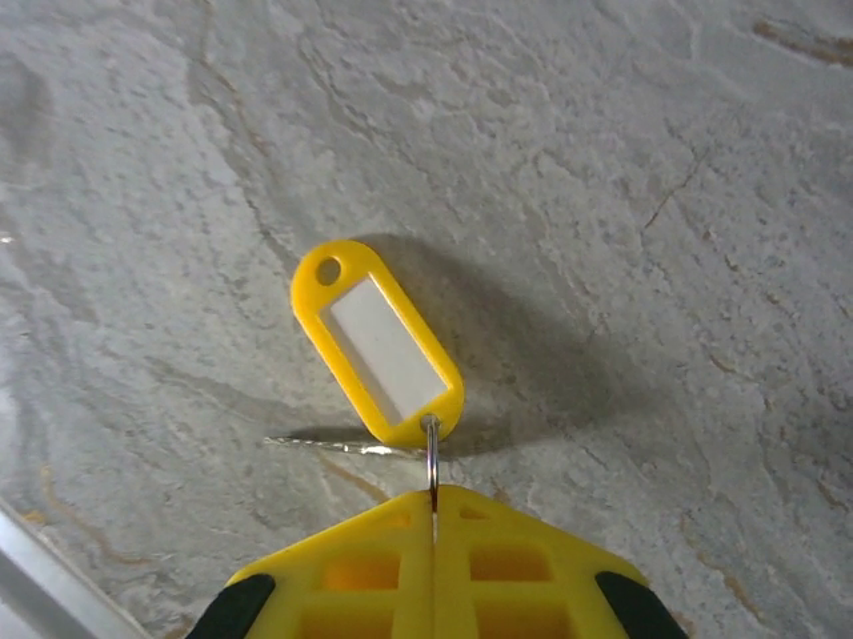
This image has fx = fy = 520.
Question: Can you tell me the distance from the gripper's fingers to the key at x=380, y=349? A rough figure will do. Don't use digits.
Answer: Three centimetres.

